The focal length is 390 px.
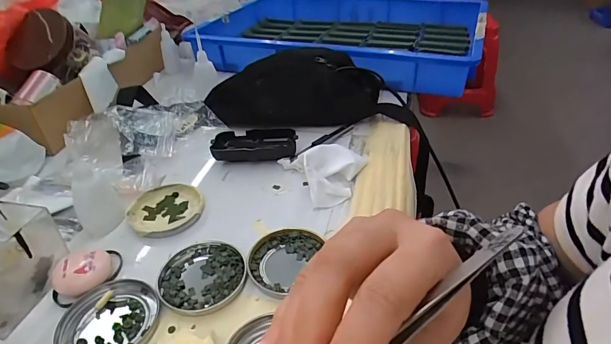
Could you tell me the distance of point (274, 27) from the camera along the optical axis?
1.034 meters

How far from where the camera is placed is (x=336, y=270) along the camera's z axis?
5.82 inches

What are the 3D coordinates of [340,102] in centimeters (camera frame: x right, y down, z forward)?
(5.4, -10.7, 59.2)

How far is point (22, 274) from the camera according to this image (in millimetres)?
343

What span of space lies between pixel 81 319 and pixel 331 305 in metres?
0.285

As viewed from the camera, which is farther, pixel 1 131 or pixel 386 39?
pixel 386 39

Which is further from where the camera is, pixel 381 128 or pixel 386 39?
pixel 386 39

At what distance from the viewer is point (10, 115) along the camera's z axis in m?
0.511

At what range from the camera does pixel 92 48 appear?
25.38 inches

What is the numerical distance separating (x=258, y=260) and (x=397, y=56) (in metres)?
0.402

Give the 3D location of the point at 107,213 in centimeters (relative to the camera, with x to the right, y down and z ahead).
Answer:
(-20.9, 4.4, 40.8)

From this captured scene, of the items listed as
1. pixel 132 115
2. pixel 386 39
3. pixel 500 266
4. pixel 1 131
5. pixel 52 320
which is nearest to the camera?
pixel 500 266

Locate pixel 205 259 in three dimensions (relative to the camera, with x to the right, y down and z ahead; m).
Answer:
(-0.098, 0.086, 0.380)

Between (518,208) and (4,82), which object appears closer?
(518,208)

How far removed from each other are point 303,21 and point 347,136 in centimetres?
53.8

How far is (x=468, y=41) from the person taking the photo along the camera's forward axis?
2.631ft

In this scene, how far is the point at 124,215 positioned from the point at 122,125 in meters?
0.173

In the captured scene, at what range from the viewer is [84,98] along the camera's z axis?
23.10 inches

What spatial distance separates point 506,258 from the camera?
220 millimetres

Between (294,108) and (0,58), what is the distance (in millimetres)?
433

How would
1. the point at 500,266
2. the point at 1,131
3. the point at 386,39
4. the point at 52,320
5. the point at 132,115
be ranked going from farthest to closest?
the point at 386,39 > the point at 132,115 > the point at 1,131 > the point at 52,320 > the point at 500,266

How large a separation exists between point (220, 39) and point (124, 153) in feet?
1.079

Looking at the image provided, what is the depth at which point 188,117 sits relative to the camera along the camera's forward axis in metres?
0.610
